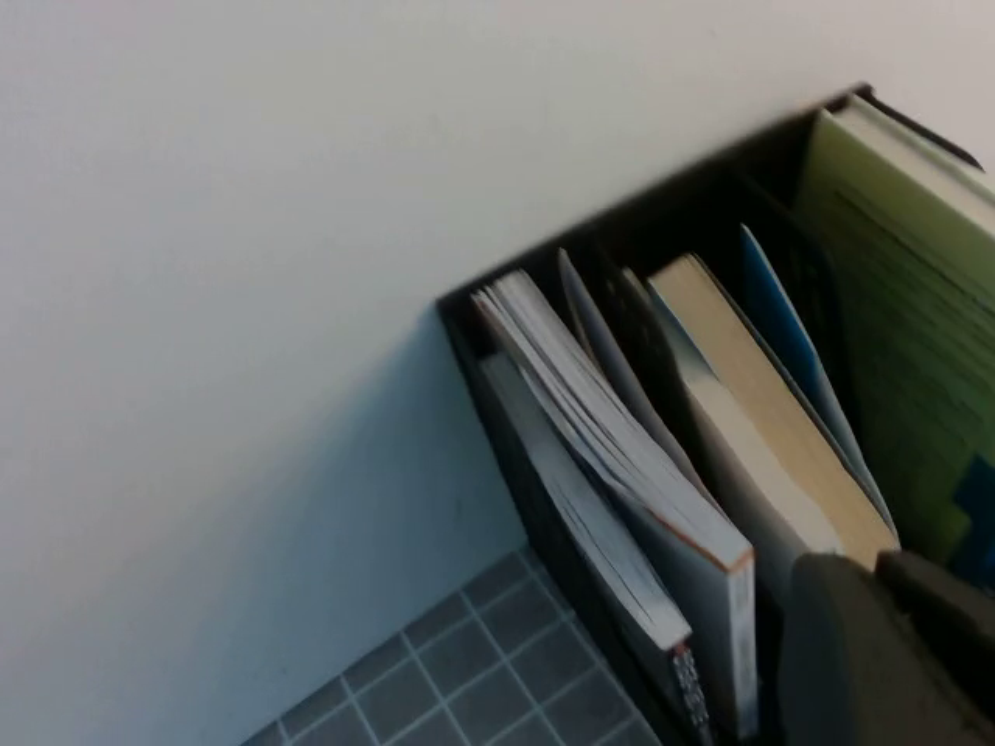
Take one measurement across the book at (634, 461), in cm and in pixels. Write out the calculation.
True span ≈ 21.0 cm
Edge pixels: (526, 275), (755, 669)
Apparent span = √((755 - 526)² + (669 - 275)²) = 456 px
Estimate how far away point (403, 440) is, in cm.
51.7
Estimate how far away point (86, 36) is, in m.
0.298
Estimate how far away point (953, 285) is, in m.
0.455
